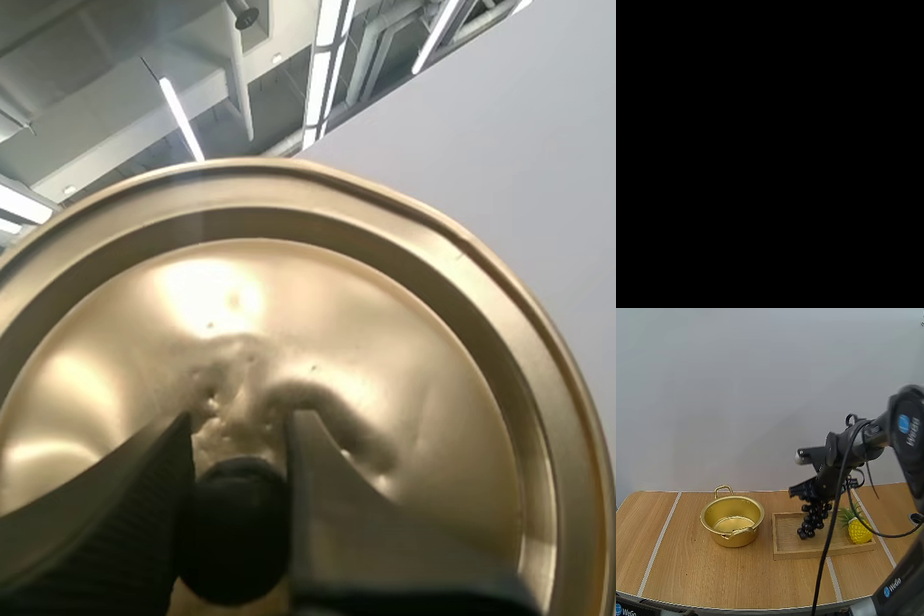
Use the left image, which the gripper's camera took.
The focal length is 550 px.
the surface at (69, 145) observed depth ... 2786 mm
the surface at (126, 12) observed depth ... 2163 mm
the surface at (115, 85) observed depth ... 2551 mm
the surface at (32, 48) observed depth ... 2087 mm
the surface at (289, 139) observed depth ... 3566 mm
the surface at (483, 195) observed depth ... 443 mm
